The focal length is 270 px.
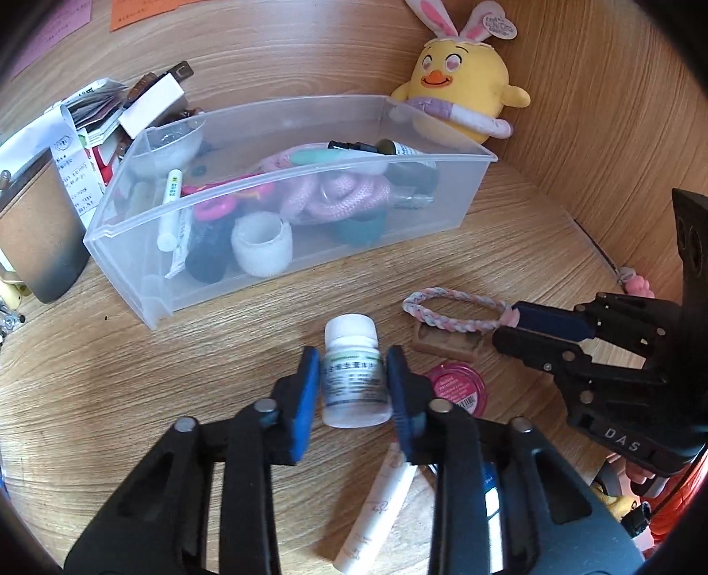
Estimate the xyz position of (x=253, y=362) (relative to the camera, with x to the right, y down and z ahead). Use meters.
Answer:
(-0.054, 0.041, 0.134)

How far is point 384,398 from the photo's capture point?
0.349 ft

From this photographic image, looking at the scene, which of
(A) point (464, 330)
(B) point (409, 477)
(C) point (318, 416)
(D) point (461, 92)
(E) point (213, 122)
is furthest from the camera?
(D) point (461, 92)

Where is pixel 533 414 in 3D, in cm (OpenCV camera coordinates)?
(10.8, 7.7, 12.5)

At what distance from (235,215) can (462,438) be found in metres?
0.125

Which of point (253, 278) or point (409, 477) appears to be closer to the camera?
point (409, 477)

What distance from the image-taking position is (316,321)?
0.155 meters

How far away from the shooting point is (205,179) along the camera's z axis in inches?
9.14

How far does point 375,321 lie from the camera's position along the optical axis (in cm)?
15.8

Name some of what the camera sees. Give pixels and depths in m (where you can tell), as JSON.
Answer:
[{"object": "desk", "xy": [111, 398]}, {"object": "white bottle", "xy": [353, 369], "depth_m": 0.111}]

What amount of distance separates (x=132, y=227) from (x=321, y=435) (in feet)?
0.421

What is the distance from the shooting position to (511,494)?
46mm

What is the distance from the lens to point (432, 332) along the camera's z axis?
0.145 metres

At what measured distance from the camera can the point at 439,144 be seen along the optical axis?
211 millimetres

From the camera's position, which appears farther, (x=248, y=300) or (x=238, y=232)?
(x=248, y=300)

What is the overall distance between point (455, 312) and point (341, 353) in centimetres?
8.8

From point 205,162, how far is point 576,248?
414 mm

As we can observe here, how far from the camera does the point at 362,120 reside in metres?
0.258
